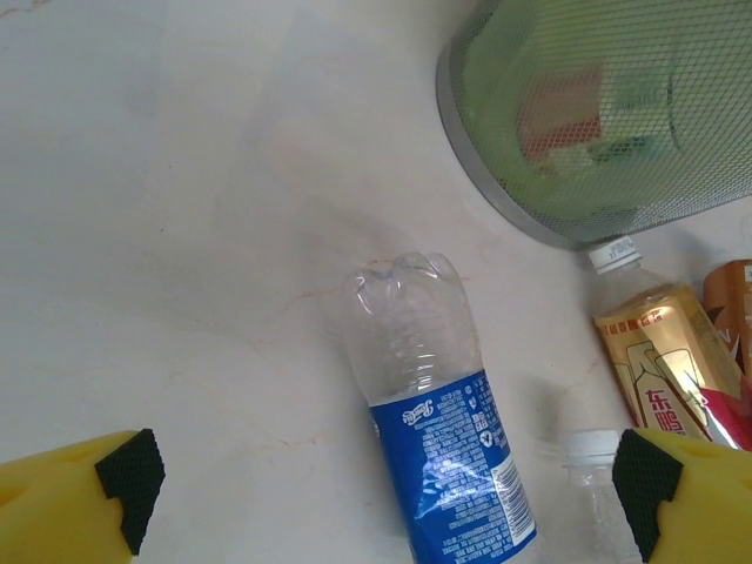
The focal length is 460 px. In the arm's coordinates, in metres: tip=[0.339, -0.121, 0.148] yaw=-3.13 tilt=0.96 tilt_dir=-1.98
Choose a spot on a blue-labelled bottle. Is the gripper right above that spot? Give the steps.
Blue-labelled bottle: pixel (411, 335)
Where the gripper would land: (229, 464)
Error right in the image ~ 0.062 m
Error up in the image ~ 0.053 m
Image right, in the arm's axes = (cos(yaw), sin(yaw)) = (cos(-3.13), sin(-3.13)) = (-1.000, -0.012)
Image up, in the arm's axes = (-sin(yaw), cos(yaw)) = (0.012, -1.000)
Move = error right * image right + error up * image up = 0.062 * (-1.000, -0.012) + 0.053 * (0.012, -1.000) = (-0.061, -0.054) m
New position = tip + move = (0.339, -0.121) + (-0.061, -0.054) = (0.278, -0.175) m
Length of the move = sqrt((-0.061)**2 + (-0.054)**2) = 0.081 m
Lined up (within 0.02 m)? 0.081 >= 0.02, so no
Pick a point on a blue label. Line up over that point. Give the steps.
Blue label: pixel (463, 502)
Where the gripper would land: (229, 464)
Error right in the image ~ 0.088 m
Error up in the image ~ -0.016 m
Image right, in the arm's axes = (cos(yaw), sin(yaw)) = (cos(-3.13), sin(-3.13)) = (-1.000, -0.012)
Image up, in the arm's axes = (-sin(yaw), cos(yaw)) = (0.012, -1.000)
Move = error right * image right + error up * image up = 0.088 * (-1.000, -0.012) + (-0.016) * (0.012, -1.000) = (-0.088, 0.015) m
New position = tip + move = (0.339, -0.121) + (-0.088, 0.015) = (0.251, -0.106) m
Length of the move = sqrt((-0.088)**2 + 0.015**2) = 0.089 m
Lined up before moving (within 0.02 m)? 0.089 >= 0.02, so no
